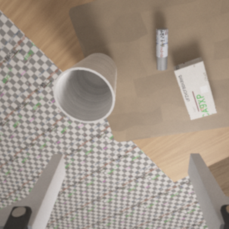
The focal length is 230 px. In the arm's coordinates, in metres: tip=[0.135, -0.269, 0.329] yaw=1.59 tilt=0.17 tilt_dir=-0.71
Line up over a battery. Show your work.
Battery: pixel (161, 48)
Going straight down, the gripper lands at: (148, 34)
Offset right in the picture ≈ 0.023 m
Offset up in the picture ≈ -0.017 m
Picture right, in the arm's axes = (cos(yaw), sin(yaw)) = (cos(1.59), sin(1.59)) = (-0.019, 1.000)
Picture up, in the arm's axes = (-sin(yaw), cos(yaw)) = (-1.000, -0.019)
Move = offset right · picture right + offset up · picture up = 0.023 · (-0.019, 1.000) + (-0.017) · (-1.000, -0.019) = (0.017, 0.023) m
Target = tip + move = (0.135, -0.269) + (0.017, 0.023) = (0.152, -0.246) m
Length of the move = √(0.017² + 0.023²) = 0.029 m
Already lined up (within 0.02 m)? 0.029 ≥ 0.02, so no
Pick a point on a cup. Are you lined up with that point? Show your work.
Cup: pixel (87, 89)
Going straight down, the gripper lands at: (148, 34)
Offset right in the picture ≈ -0.101 m
Offset up in the picture ≈ -0.091 m
Picture right, in the arm's axes = (cos(yaw), sin(yaw)) = (cos(1.59), sin(1.59)) = (-0.019, 1.000)
Picture up, in the arm's axes = (-sin(yaw), cos(yaw)) = (-1.000, -0.019)
Move = offset right · picture right + offset up · picture up = -0.101 · (-0.019, 1.000) + (-0.091) · (-1.000, -0.019) = (0.093, -0.099) m
Target = tip + move = (0.135, -0.269) + (0.093, -0.099) = (0.228, -0.368) m
Length of the move = √(0.093² + (-0.099)²) = 0.136 m
Lined up (within 0.02 m)? 0.136 ≥ 0.02, so no
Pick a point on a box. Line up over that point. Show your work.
Box: pixel (195, 88)
Going straight down, the gripper lands at: (148, 34)
Offset right in the picture ≈ 0.084 m
Offset up in the picture ≈ -0.083 m
Picture right, in the arm's axes = (cos(yaw), sin(yaw)) = (cos(1.59), sin(1.59)) = (-0.019, 1.000)
Picture up, in the arm's axes = (-sin(yaw), cos(yaw)) = (-1.000, -0.019)
Move = offset right · picture right + offset up · picture up = 0.084 · (-0.019, 1.000) + (-0.083) · (-1.000, -0.019) = (0.081, 0.086) m
Target = tip + move = (0.135, -0.269) + (0.081, 0.086) = (0.216, -0.183) m
Length of the move = √(0.081² + 0.086²) = 0.118 m
Already lined up (within 0.02 m)? 0.118 ≥ 0.02, so no
